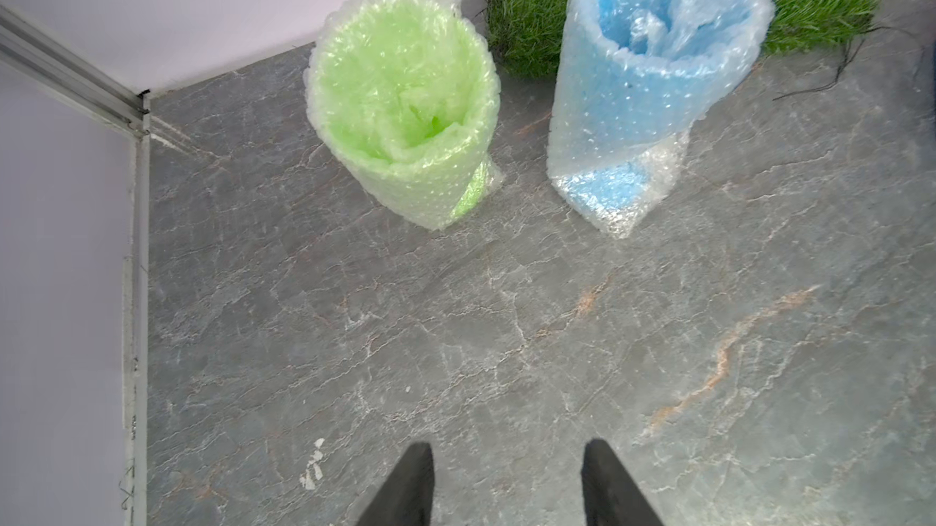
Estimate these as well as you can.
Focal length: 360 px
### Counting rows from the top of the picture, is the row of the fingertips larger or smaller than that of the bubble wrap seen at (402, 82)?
Larger.

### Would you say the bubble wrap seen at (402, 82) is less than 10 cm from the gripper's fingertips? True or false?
False.

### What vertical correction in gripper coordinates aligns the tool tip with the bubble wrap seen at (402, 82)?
Up 8.1 cm.

